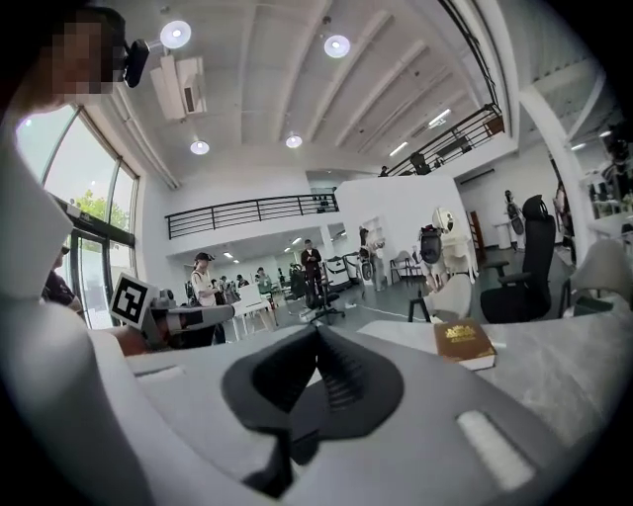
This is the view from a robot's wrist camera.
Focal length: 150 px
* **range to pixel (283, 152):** 5.50 m
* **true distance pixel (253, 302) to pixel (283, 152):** 6.09 m
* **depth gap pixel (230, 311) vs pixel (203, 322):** 0.03 m
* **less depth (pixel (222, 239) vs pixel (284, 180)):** pixel (222, 239)
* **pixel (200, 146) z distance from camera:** 3.05 m
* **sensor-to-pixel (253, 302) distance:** 1.90 m
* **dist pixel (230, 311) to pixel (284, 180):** 6.04 m
